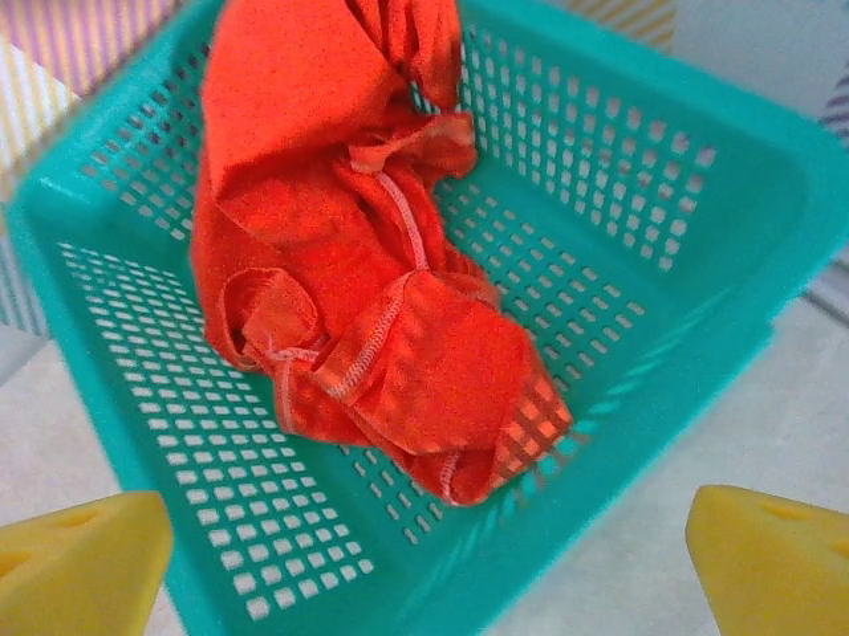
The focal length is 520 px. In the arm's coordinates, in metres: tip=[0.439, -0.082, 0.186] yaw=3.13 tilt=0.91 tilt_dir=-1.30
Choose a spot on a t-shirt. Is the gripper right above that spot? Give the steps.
T-shirt: pixel (358, 265)
Going straight down, the gripper lands at: (505, 525)
Offset right in the image ≈ -0.089 m
Offset up in the image ≈ 0.141 m
Image right, in the arm's axes = (cos(yaw), sin(yaw)) = (cos(3.13), sin(3.13)) = (-1.000, 0.012)
Image up, in the arm's axes = (-sin(yaw), cos(yaw)) = (-0.012, -1.000)
Move = offset right · image right + offset up · image up = -0.089 · (-1.000, 0.012) + 0.141 · (-0.012, -1.000) = (0.087, -0.142) m
New position = tip + move = (0.439, -0.082) + (0.087, -0.142) = (0.526, -0.224) m
Distance to move = √(0.087² + (-0.142)²) = 0.167 m
Lined up (within 0.02 m)? 0.167 ≥ 0.02, so no
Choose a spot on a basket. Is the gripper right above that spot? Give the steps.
Basket: pixel (637, 172)
Going straight down, the gripper lands at: (505, 525)
Offset right in the image ≈ 0.059 m
Offset up in the image ≈ 0.140 m
Image right, in the arm's axes = (cos(yaw), sin(yaw)) = (cos(3.13), sin(3.13)) = (-1.000, 0.012)
Image up, in the arm's axes = (-sin(yaw), cos(yaw)) = (-0.012, -1.000)
Move = offset right · image right + offset up · image up = 0.059 · (-1.000, 0.012) + 0.140 · (-0.012, -1.000) = (-0.061, -0.139) m
New position = tip + move = (0.439, -0.082) + (-0.061, -0.139) = (0.378, -0.221) m
Distance to move = √((-0.061)² + (-0.139)²) = 0.152 m
Lined up (within 0.02 m)? 0.152 ≥ 0.02, so no
